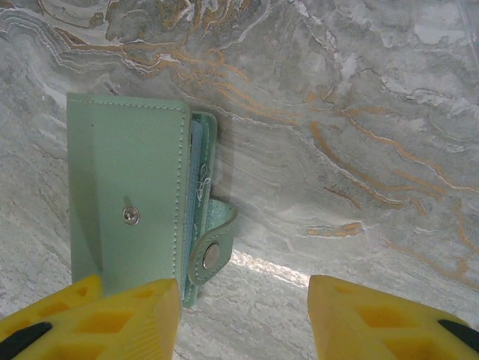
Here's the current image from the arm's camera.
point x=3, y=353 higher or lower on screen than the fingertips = lower
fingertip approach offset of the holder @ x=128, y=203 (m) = 0.046
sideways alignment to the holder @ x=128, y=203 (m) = 0.052 to the left
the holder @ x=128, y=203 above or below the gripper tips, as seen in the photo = above
